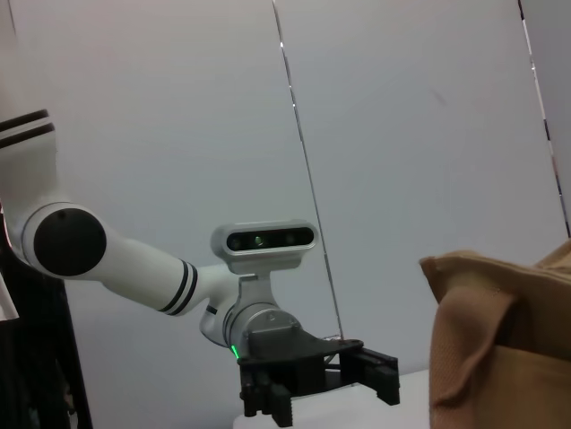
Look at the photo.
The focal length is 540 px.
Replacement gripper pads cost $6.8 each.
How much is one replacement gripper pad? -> $6.8
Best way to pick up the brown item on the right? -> Pinch its top edge gently.
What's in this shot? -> A white robot arm with a wrist-mounted camera and a black gripper is in front of pale grey panels, with a brown fabric-like item at the right edge.
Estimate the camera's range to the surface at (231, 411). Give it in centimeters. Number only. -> 83.0
